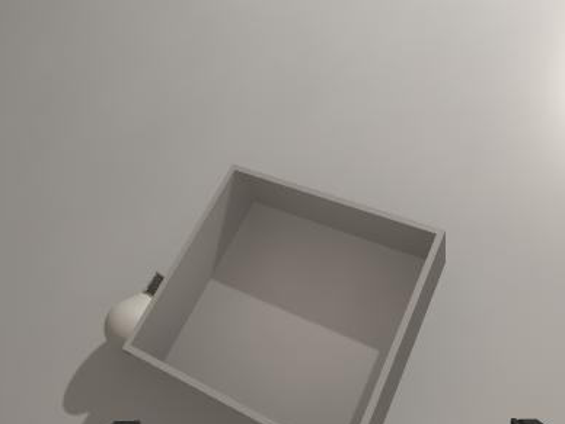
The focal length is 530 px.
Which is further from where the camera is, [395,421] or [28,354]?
[28,354]

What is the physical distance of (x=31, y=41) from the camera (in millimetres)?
416

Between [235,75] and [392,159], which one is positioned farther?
[235,75]

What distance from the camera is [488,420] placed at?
21.3 cm

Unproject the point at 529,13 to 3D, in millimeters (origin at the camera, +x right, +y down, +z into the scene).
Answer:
(144, -116, 305)

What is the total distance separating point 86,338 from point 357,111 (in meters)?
0.190

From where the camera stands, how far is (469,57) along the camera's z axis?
301 mm

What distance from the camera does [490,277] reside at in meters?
0.239

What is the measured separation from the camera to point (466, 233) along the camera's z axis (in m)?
0.251

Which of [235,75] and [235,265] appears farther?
[235,75]

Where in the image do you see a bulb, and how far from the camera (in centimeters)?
[128,315], 24.8 centimeters

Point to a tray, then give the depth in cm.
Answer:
(296,311), 25.2 cm

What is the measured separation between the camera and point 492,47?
11.81 inches

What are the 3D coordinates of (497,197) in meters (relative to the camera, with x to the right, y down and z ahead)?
(0.104, -0.007, 0.256)

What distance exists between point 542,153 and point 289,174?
130 millimetres

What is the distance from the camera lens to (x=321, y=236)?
0.877 feet

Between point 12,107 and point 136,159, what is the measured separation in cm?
12.4

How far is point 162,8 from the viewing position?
395 millimetres

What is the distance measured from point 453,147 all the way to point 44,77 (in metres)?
0.294
